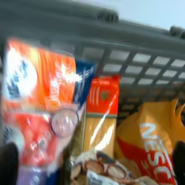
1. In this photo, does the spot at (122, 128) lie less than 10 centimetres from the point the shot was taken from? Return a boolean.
False
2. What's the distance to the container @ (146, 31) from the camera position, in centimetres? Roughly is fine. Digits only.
19
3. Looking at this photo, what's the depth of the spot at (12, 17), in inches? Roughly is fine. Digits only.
6
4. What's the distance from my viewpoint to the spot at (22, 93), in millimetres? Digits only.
139
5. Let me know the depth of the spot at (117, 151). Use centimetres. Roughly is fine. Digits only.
27
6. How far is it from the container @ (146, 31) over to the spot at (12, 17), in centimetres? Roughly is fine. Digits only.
14
